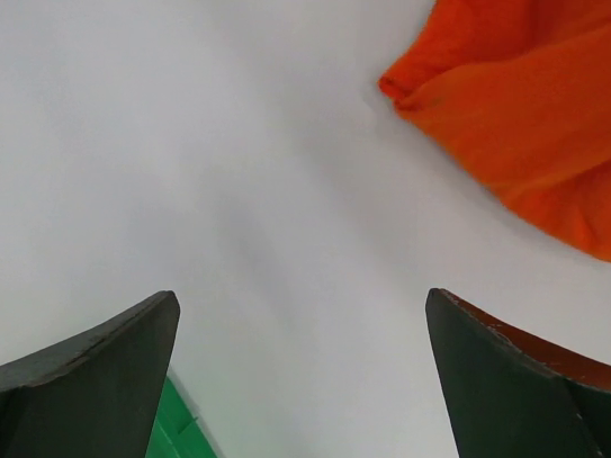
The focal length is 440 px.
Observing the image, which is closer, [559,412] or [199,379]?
[559,412]

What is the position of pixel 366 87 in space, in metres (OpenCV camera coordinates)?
(0.048, -0.112, 0.349)

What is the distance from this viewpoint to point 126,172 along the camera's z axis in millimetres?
393

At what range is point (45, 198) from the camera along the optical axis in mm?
410

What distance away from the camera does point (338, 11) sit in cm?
35.2

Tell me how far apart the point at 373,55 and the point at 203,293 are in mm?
243

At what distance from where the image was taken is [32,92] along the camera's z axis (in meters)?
0.408

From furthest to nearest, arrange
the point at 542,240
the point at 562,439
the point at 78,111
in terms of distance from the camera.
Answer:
the point at 78,111, the point at 542,240, the point at 562,439

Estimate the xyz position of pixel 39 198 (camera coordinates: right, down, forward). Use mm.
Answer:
(-253, -29, 411)

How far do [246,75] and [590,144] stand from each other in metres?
0.263

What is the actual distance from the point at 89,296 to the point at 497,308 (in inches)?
14.20

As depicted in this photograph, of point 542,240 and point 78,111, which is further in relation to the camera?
point 78,111

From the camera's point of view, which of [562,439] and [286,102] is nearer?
[562,439]

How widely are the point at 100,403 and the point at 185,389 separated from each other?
325 mm

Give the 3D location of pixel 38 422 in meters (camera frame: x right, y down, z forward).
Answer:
(-0.045, 0.032, 0.070)

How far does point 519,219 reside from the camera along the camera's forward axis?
12.96 inches

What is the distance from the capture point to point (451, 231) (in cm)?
33.9

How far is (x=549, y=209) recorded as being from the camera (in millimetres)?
310

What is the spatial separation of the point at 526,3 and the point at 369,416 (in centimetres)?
33.6

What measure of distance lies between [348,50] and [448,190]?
13.7 centimetres

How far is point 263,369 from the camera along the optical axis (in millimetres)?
372

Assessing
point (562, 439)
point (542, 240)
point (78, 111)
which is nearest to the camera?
point (562, 439)

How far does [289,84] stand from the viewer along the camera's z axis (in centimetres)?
36.1
